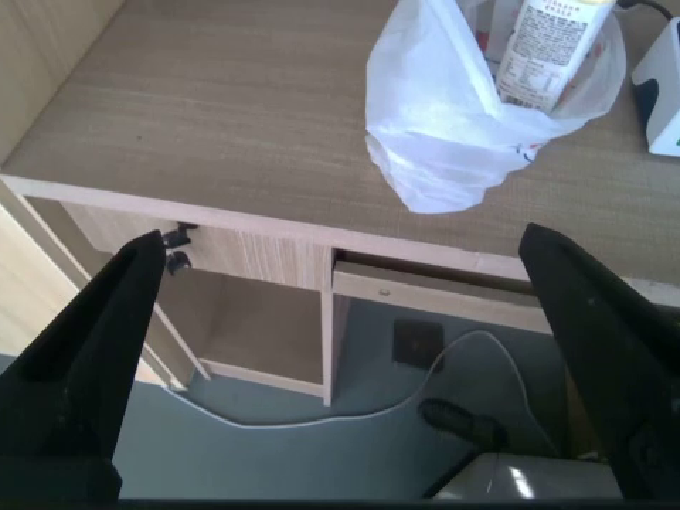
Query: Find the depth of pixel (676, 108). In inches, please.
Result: 15.9 inches
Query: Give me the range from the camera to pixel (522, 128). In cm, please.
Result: 31.3 centimetres
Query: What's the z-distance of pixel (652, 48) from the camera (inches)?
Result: 18.0 inches
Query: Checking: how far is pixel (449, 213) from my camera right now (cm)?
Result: 38.9 centimetres
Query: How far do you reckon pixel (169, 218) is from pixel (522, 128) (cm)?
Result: 29.4 centimetres
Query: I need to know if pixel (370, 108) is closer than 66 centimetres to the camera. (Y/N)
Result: Y
